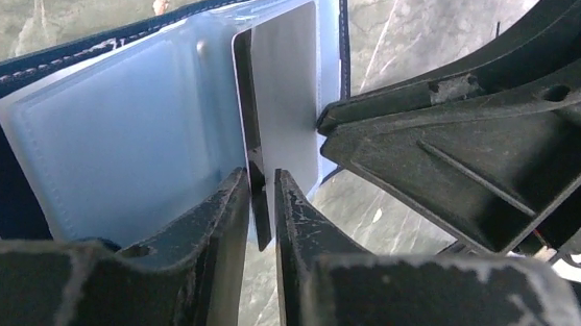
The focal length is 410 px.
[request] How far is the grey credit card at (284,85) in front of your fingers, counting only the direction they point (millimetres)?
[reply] ~33mm
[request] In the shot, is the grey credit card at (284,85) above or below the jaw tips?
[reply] above
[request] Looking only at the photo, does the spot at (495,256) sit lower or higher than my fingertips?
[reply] lower
